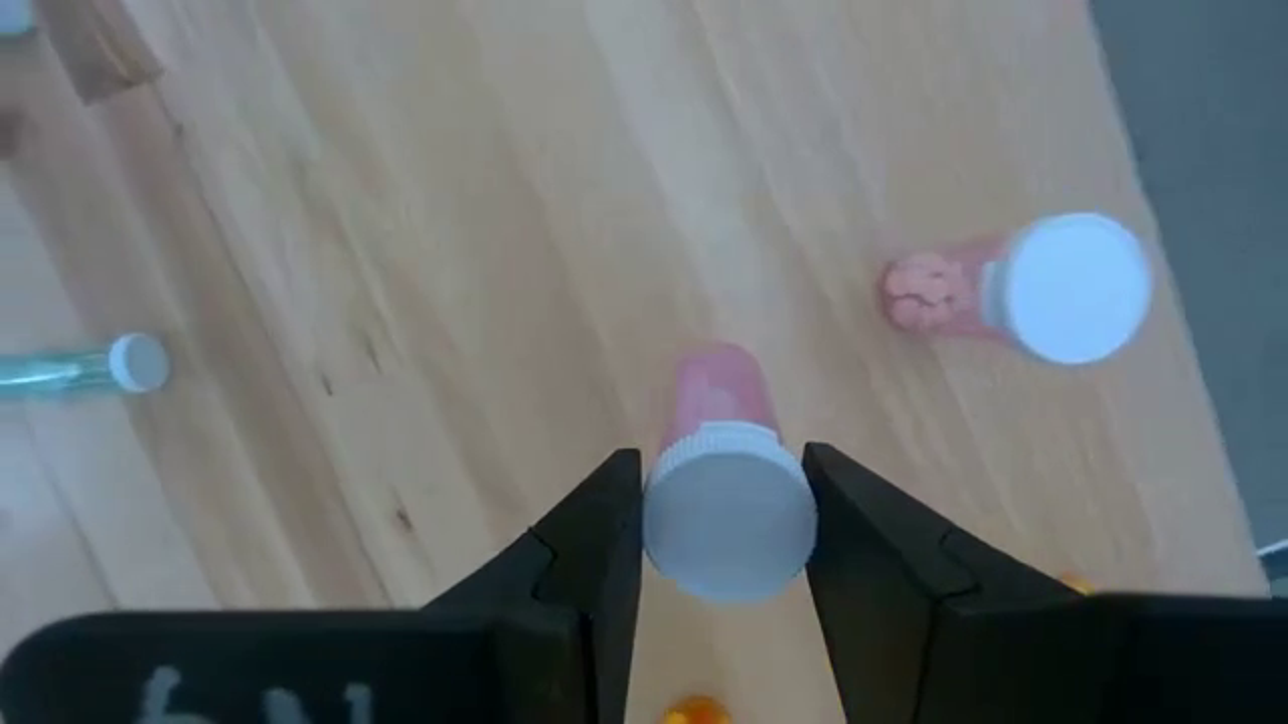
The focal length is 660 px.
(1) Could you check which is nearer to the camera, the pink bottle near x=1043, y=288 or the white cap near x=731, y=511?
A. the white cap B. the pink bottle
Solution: A
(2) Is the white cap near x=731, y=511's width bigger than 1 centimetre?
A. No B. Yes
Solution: B
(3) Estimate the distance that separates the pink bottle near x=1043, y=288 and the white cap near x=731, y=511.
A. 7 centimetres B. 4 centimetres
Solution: A
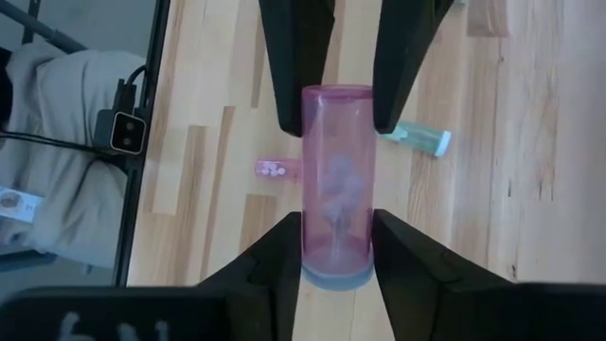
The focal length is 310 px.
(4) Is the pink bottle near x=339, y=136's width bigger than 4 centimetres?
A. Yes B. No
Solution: B
